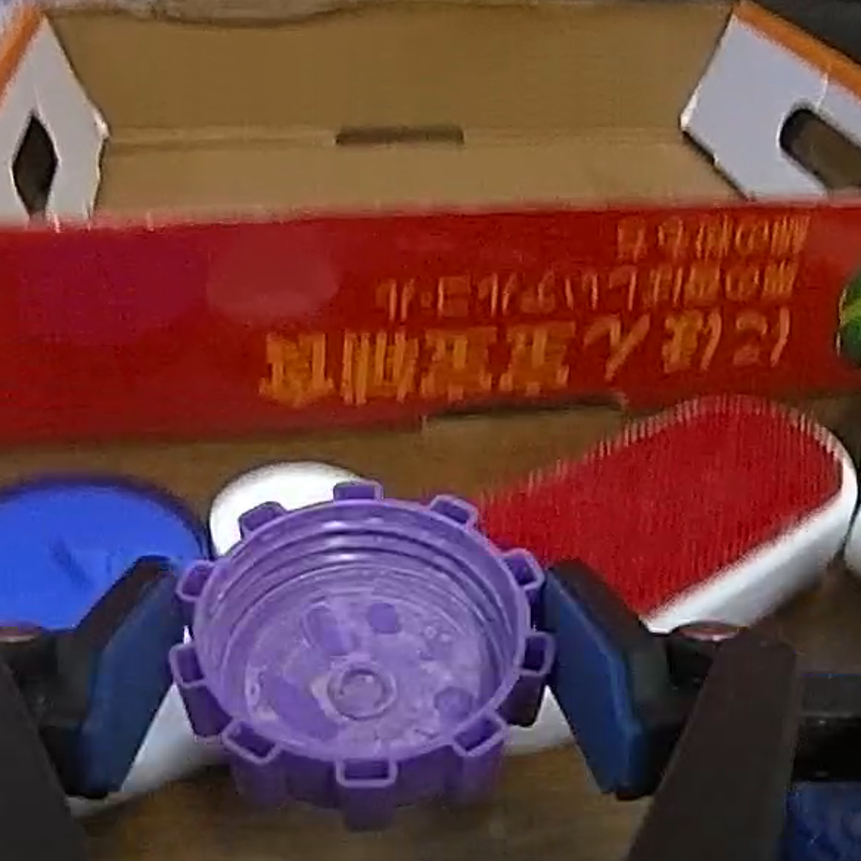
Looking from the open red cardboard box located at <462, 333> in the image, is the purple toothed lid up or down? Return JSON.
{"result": "down"}
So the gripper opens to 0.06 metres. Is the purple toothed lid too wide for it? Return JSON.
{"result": false}
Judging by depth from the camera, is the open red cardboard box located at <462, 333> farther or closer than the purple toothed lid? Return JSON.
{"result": "farther"}
